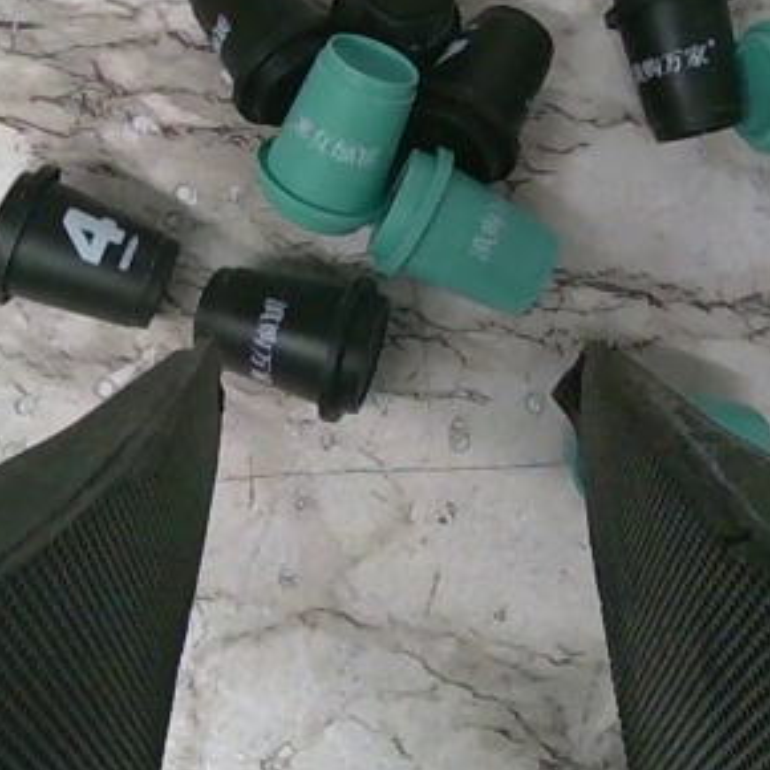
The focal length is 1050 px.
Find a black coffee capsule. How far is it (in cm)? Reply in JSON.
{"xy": [298, 335], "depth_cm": 24.7}
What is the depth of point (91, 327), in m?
0.273
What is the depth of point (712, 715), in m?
0.085
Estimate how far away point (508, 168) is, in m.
0.271
